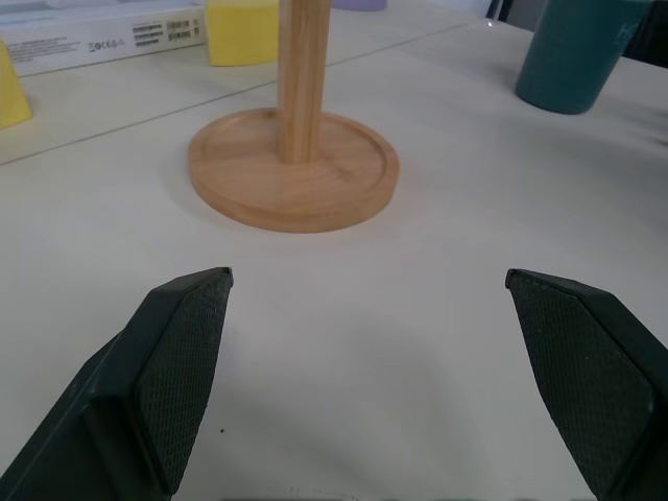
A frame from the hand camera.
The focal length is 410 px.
In this picture, how far from the camera is the surface at 225,45? Roughly is fine.
36 centimetres
In this picture, how far from the camera is the surface at 547,77? Roughly is fine.
36 centimetres
In this picture, how far from the camera is the surface at 144,484? Roughly is fine.
6 centimetres
In this picture, how far from the camera is the surface at 147,78? Roughly is fine.
34 centimetres
